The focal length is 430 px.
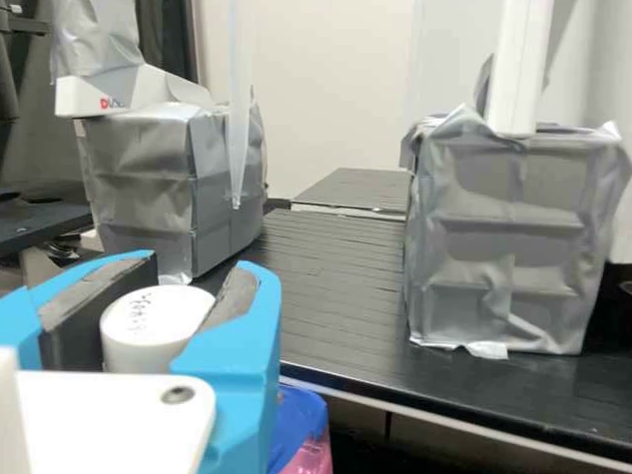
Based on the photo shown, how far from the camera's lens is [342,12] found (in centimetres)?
100.2

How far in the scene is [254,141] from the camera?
359mm

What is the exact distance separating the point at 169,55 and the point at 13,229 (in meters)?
0.916

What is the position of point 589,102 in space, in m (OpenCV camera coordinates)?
(0.155, -0.076, 0.248)

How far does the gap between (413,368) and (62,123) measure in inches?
46.46

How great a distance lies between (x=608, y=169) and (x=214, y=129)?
0.772ft

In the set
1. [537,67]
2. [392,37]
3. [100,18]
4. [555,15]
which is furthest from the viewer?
[392,37]

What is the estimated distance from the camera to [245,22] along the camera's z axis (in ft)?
0.827

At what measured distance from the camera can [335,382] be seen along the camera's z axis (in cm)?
21.5

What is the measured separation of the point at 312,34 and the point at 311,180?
1.152ft

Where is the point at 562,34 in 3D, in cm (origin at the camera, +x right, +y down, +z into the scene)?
(14.9, -12.3, 26.4)

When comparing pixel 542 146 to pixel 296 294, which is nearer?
pixel 542 146

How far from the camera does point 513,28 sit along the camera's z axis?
193mm

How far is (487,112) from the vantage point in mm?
201

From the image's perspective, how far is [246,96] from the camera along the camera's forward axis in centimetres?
25.5

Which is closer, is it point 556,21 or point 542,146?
point 542,146

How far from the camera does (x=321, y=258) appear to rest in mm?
353

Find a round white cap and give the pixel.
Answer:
(155,331)
